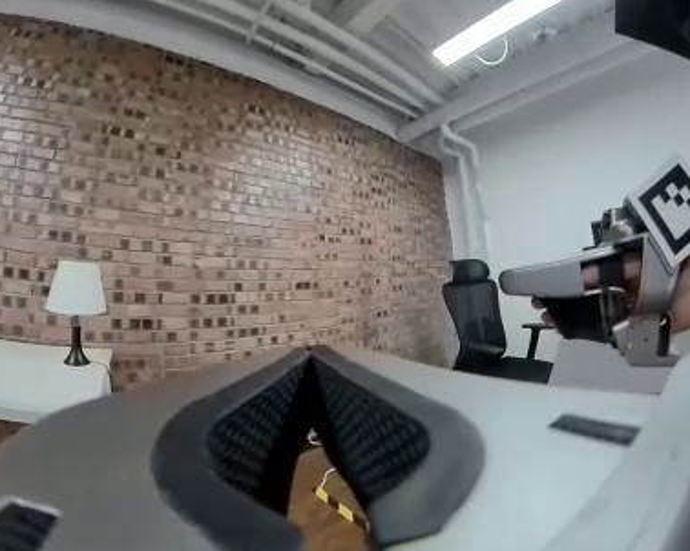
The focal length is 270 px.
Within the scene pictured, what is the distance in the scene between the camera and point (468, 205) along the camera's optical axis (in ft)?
8.266

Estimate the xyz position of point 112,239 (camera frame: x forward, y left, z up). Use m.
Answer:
(0.920, 0.986, 0.104)

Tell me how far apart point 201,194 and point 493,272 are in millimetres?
2562

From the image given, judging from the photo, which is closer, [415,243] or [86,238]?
[86,238]

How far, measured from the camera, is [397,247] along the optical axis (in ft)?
7.351

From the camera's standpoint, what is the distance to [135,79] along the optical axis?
0.891 metres

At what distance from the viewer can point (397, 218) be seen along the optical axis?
2.267m

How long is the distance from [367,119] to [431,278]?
1.545 meters

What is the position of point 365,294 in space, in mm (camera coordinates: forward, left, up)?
(1974, -148, -136)

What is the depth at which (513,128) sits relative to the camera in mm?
2240

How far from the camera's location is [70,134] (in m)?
0.729

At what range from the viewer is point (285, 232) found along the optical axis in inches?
60.37

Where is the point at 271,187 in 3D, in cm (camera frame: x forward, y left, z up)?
(146.4, 41.8, 50.0)

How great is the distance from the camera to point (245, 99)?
1.328m

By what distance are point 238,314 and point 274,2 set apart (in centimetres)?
166.6

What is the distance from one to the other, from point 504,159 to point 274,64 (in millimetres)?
2252

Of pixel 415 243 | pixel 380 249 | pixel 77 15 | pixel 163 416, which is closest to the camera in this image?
pixel 163 416

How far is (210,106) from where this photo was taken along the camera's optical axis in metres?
1.187

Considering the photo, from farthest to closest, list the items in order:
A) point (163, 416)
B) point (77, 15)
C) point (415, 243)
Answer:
point (415, 243), point (77, 15), point (163, 416)

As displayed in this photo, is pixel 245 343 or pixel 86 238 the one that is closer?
pixel 86 238

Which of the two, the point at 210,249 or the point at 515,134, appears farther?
the point at 515,134

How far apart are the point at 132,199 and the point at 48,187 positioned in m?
0.381

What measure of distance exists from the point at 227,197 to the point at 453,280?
1.514m
